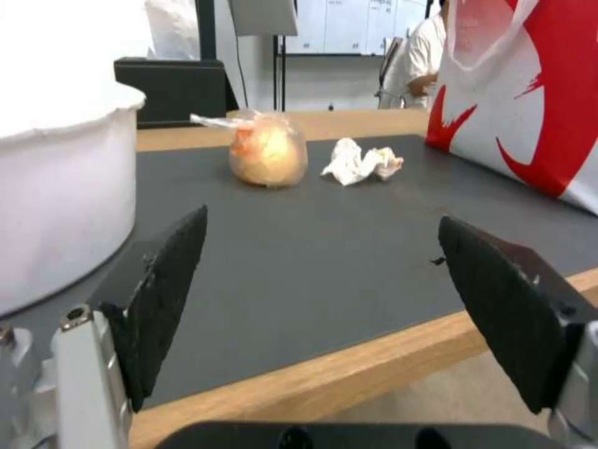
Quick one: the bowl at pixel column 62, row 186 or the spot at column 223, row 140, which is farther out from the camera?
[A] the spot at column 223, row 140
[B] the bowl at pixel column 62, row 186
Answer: [A]
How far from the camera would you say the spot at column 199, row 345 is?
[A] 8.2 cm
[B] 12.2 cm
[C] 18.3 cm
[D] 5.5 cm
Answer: [C]
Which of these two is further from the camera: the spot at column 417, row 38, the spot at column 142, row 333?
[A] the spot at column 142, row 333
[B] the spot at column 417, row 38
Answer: [B]
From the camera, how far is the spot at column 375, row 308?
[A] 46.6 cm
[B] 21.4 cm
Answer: [B]
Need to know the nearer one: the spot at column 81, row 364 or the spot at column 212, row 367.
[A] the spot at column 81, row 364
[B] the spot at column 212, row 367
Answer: [A]
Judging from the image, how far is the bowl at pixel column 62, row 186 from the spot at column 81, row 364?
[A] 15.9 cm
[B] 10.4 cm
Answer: [A]
